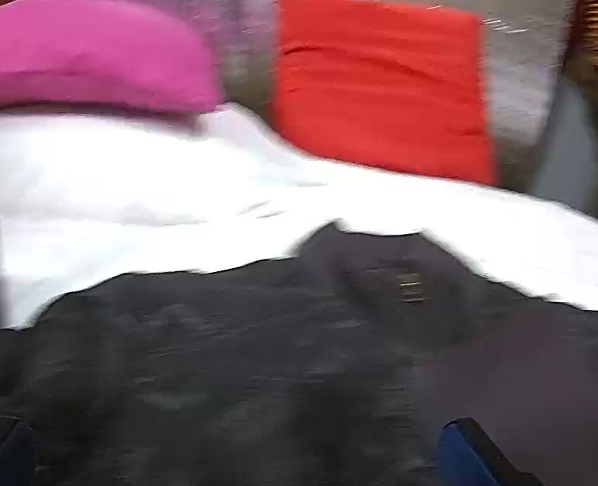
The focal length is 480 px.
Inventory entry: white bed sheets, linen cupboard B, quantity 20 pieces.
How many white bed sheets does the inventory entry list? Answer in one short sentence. The entry lists 20 pieces.
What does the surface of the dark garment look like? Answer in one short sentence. It is mottled, with faint lighter streaks on the dark fabric.
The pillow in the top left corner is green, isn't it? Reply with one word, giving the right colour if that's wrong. Magenta
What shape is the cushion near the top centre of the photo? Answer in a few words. Roughly rectangular
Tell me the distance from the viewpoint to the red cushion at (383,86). Around 785 mm
